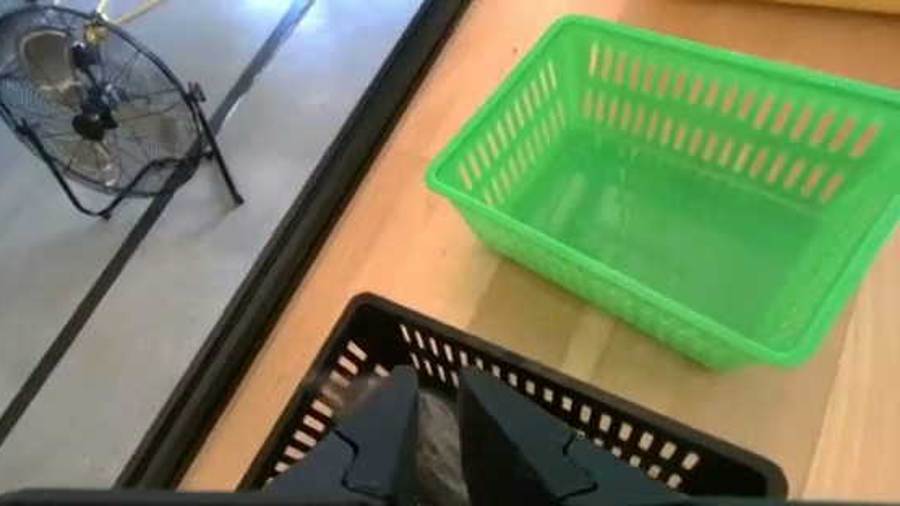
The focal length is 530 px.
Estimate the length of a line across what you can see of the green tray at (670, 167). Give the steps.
True size ≈ 15.3 cm
Opposite edges: (514, 71), (868, 266)
Size in the image = √((868 − 514)² + (266 − 71)²) = 404 px
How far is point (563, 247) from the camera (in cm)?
19.9
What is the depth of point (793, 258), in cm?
22.1
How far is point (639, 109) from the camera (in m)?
0.254
